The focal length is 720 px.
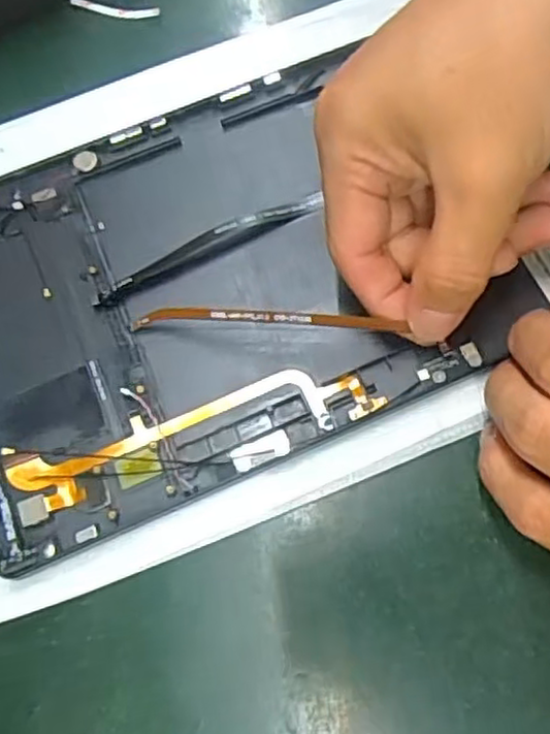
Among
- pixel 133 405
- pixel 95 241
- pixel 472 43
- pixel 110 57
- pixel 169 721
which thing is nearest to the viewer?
pixel 472 43

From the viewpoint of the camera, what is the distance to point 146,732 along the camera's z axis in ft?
0.742

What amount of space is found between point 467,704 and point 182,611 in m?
0.093

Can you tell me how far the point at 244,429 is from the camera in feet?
0.831

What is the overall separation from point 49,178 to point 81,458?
0.120 meters

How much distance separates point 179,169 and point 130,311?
0.067 metres

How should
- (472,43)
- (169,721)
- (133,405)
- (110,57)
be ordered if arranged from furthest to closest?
(110,57) > (133,405) > (169,721) > (472,43)

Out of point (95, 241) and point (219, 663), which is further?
point (95, 241)

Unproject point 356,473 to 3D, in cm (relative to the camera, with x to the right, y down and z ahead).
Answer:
(2.8, 3.6, 24.5)

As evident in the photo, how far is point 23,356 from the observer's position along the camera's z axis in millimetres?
271

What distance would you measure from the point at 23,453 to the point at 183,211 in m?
0.110

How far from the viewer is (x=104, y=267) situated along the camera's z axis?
0.922 ft

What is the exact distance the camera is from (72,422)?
10.22 inches

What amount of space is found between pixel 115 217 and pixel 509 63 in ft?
0.531

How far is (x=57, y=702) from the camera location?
23.3 cm

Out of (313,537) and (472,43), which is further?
(313,537)

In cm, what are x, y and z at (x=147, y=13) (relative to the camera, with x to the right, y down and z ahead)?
(-5.9, -16.2, 33.0)

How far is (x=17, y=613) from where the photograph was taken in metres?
0.237

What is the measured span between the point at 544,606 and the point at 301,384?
4.22 inches

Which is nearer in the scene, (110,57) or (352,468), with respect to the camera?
(352,468)

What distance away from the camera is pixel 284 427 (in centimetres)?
25.1

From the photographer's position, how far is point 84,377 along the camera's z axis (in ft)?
0.873

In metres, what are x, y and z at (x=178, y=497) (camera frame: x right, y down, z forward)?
(-0.032, 0.043, 0.245)
